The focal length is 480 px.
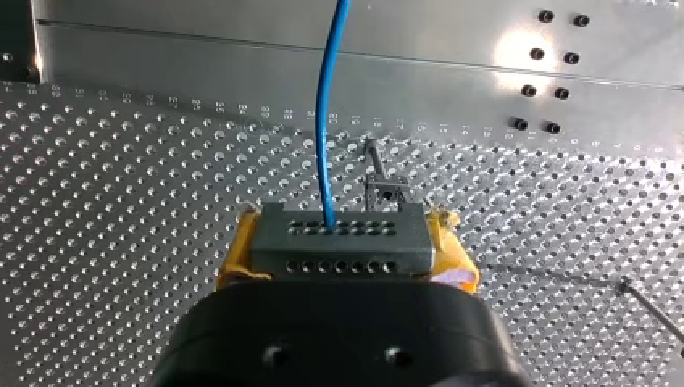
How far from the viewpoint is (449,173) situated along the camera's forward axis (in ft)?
1.55

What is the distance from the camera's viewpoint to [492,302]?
1.727 feet

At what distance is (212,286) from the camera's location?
519 mm

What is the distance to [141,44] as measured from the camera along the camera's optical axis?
1.406 feet

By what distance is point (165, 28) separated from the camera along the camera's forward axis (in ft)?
1.39

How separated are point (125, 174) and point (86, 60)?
0.11 metres

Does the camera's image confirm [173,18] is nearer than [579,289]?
Yes

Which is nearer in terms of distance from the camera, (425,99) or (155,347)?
(425,99)

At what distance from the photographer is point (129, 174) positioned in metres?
0.47

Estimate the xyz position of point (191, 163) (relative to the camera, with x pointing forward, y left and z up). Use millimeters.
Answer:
(468, 147, 42)

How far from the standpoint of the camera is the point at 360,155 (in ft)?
1.52

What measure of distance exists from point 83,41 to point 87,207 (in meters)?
0.16

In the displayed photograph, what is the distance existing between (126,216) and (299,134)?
0.20 meters

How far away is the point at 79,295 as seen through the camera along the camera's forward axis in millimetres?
524

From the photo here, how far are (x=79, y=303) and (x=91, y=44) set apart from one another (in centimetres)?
27.3

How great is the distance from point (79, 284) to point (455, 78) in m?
0.44

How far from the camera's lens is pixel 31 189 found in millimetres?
479

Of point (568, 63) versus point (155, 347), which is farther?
point (155, 347)

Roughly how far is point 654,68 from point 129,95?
18.61 inches

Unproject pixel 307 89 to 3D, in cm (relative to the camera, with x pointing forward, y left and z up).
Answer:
(44.2, 3.3, 10.7)

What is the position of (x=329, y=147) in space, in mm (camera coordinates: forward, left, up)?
(466, 14, 57)
